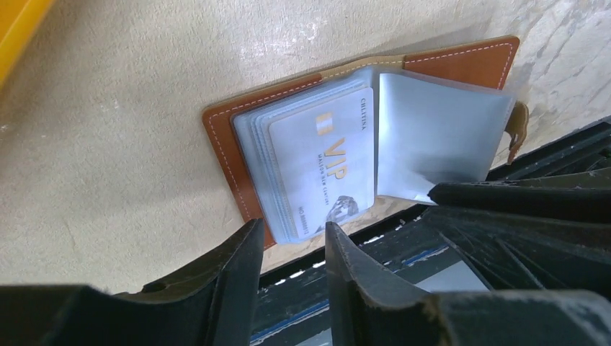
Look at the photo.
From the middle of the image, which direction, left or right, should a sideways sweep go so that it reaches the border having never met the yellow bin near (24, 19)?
right
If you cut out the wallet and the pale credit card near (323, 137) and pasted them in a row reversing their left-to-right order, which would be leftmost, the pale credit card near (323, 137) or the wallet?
the wallet
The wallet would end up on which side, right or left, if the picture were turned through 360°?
right
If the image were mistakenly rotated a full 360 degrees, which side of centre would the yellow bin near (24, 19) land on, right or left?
left
